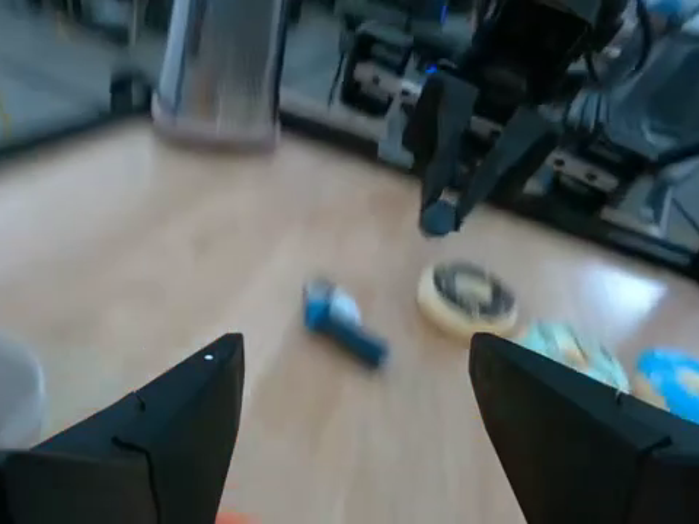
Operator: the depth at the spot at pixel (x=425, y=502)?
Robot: 10.0 in
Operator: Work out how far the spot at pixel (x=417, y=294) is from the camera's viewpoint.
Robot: 16.3 in
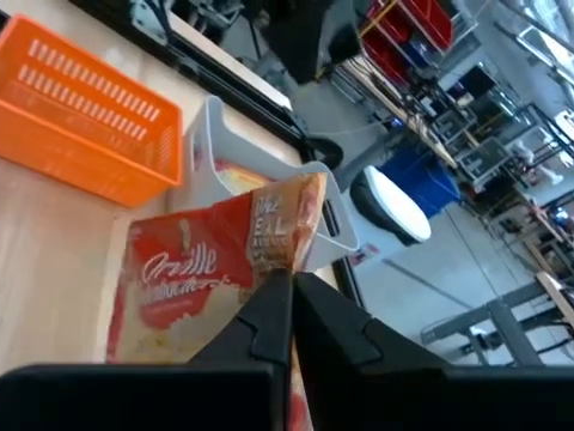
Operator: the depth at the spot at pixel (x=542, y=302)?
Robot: 96.1 in
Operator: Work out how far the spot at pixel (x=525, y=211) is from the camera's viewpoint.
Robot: 198.6 in
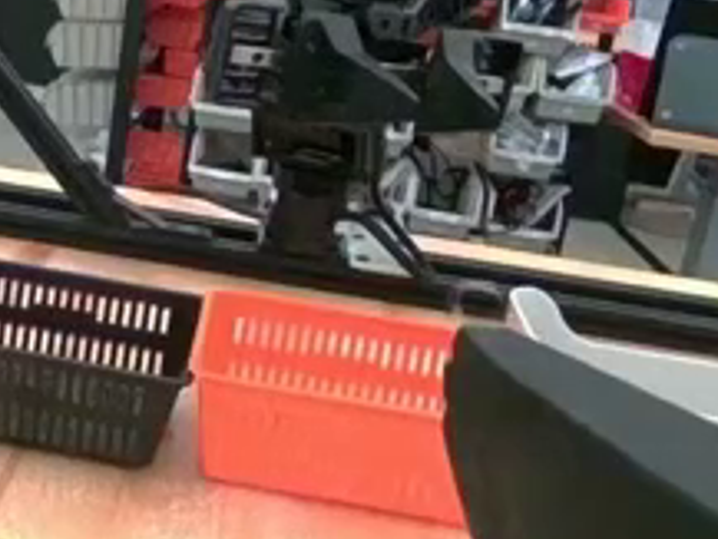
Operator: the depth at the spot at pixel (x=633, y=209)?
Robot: 150.1 in
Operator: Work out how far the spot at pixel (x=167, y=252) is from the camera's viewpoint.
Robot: 29.3 in
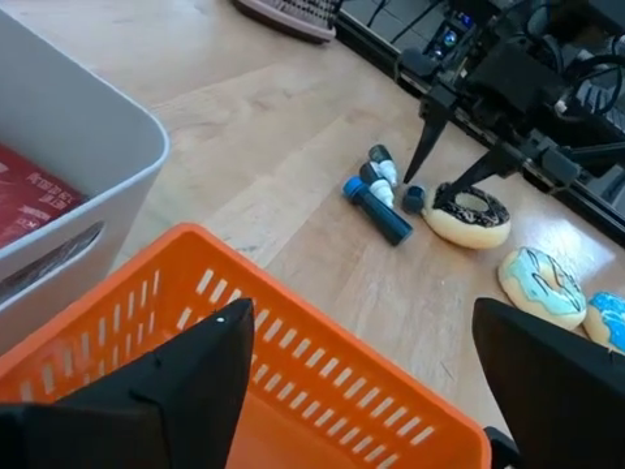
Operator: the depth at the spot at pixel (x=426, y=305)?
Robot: 11.9 in
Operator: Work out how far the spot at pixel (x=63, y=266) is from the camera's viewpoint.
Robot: 5.6 in
